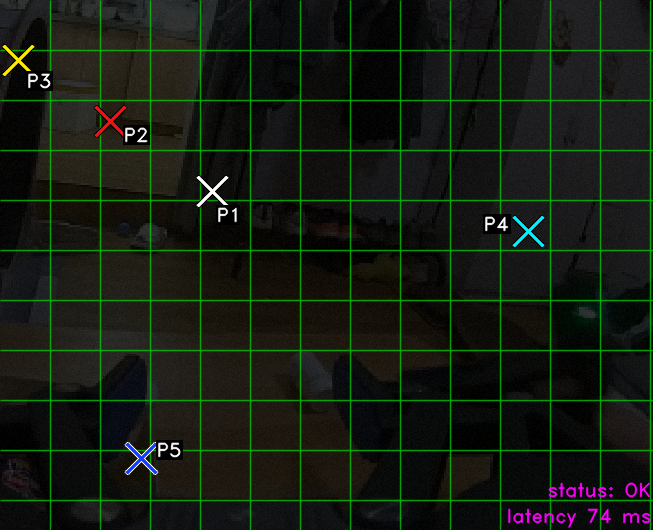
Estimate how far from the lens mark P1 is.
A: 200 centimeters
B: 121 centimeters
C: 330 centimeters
A
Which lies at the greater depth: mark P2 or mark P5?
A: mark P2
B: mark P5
A
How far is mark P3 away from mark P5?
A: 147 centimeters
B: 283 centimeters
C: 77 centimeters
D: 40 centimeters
A
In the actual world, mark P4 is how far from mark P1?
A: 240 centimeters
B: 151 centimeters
B
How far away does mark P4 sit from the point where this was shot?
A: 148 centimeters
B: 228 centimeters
B
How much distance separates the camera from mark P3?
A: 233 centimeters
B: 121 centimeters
B
